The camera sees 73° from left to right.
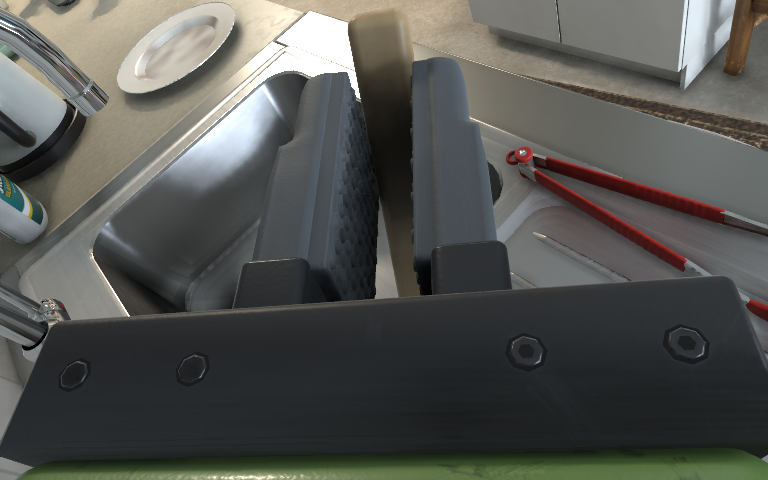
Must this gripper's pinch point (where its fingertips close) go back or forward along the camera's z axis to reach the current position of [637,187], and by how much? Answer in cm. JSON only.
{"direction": "forward", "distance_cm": 28.6}

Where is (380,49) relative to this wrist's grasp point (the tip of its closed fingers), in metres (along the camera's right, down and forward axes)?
(-0.003, -0.015, -0.012)

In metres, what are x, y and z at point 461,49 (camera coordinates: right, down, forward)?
(0.318, -0.781, 2.132)

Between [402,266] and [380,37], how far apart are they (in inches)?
2.49

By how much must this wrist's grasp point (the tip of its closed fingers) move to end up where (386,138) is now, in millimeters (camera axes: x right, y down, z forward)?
(-2, 2, -1)

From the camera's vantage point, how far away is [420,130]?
99 millimetres

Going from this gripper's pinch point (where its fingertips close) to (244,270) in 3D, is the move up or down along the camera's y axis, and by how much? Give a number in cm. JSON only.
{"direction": "down", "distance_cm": 3.2}

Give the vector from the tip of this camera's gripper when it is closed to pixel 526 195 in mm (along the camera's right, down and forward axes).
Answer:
(129, -14, 350)

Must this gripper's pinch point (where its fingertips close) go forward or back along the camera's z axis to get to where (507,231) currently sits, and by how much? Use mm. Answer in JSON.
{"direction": "forward", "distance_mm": 340}

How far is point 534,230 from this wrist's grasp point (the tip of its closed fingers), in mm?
359

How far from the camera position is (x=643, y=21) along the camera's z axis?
4.882 feet

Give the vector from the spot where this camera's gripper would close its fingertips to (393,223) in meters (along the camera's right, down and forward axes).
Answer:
(0.000, 0.023, 0.013)

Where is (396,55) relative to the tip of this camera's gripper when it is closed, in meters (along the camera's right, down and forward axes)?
(0.000, -0.014, -0.012)

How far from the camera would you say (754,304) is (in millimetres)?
342

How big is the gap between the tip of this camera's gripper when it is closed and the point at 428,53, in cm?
58.0

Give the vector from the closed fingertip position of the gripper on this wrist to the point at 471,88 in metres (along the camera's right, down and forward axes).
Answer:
(0.098, -0.147, 0.470)

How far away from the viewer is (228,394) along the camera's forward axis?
0.217 ft

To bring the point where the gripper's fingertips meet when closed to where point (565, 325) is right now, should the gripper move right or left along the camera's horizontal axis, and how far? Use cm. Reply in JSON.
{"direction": "right", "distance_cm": 2.0}
